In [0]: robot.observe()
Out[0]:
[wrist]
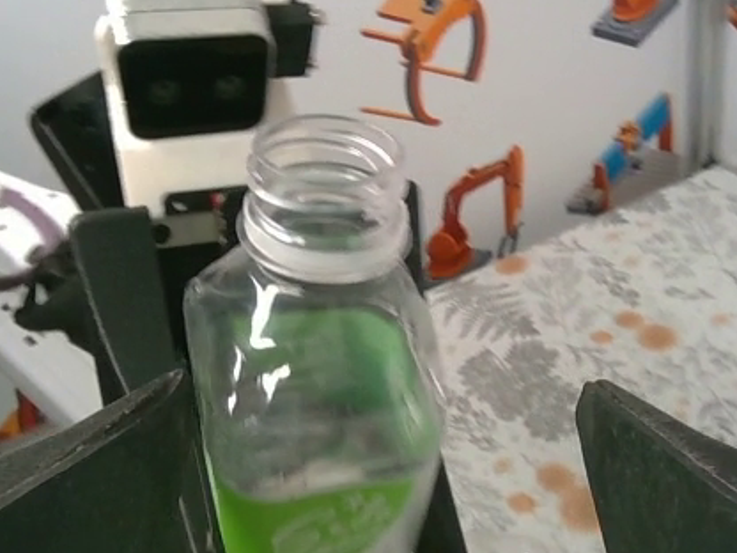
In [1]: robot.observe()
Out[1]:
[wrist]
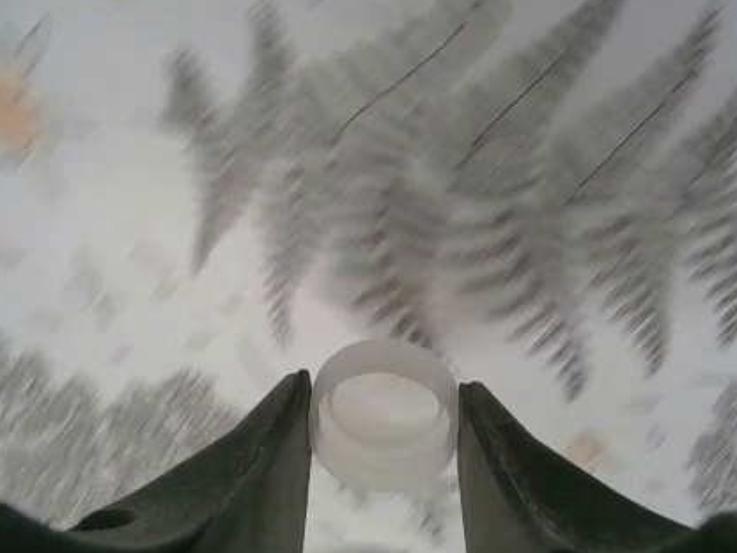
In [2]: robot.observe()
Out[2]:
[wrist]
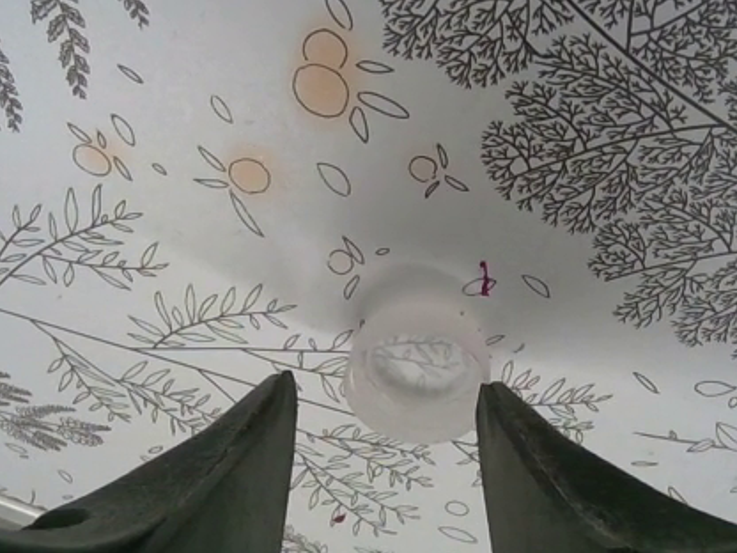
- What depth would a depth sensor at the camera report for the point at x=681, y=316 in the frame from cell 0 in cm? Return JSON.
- {"value_cm": 72.1}
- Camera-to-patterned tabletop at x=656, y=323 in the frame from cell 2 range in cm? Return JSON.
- {"value_cm": 14.8}
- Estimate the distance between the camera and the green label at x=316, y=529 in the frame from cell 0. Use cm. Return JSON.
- {"value_cm": 14.6}
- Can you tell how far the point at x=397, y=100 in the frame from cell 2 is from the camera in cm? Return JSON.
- {"value_cm": 13.2}
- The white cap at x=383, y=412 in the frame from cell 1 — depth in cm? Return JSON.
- {"value_cm": 14.5}
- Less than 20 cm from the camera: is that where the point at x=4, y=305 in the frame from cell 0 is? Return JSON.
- {"value": false}
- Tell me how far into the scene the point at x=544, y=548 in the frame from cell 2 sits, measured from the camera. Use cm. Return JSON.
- {"value_cm": 8.1}
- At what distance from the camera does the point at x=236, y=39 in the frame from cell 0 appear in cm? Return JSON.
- {"value_cm": 18.9}
